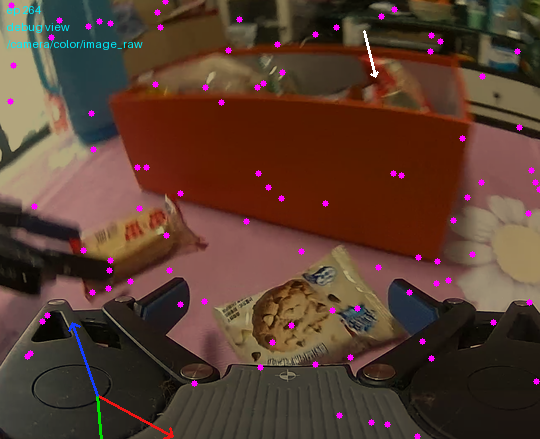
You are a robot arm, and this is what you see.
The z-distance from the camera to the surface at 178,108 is 20.2 centimeters.
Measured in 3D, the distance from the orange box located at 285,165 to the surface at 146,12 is 235.5 centimeters.
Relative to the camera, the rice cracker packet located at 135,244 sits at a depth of 21.1 centimeters.
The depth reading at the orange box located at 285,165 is 18.9 centimeters.
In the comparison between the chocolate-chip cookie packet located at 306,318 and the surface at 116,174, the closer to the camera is the chocolate-chip cookie packet located at 306,318.
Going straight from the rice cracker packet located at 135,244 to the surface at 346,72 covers 25.6 centimeters.
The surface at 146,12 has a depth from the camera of 177.2 centimeters.
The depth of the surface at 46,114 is 167.5 centimeters.
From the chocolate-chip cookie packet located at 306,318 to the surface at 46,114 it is 235.1 centimeters.
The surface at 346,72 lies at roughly 28.8 centimeters from the camera.
